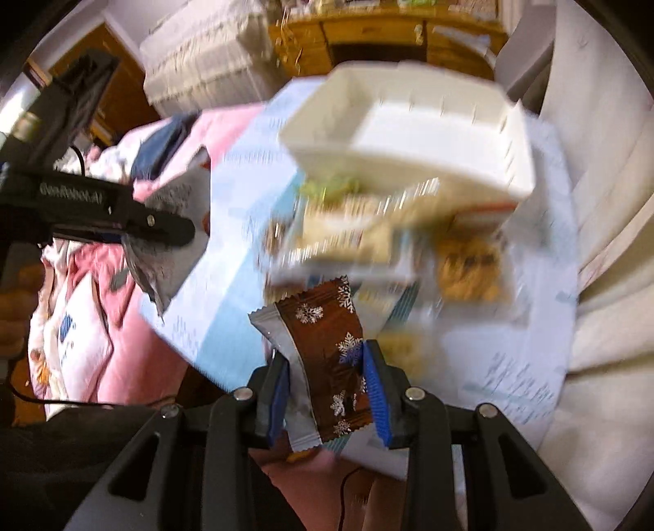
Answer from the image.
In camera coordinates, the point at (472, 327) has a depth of 25 cm.
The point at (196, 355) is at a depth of 32 cm.
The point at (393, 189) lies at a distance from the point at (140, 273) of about 28 cm.
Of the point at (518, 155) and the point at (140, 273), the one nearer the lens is the point at (140, 273).
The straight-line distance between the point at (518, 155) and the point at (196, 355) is 54 cm.
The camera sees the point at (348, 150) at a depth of 25 cm.
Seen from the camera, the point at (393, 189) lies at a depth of 29 cm.
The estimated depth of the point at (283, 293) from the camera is 28 cm.
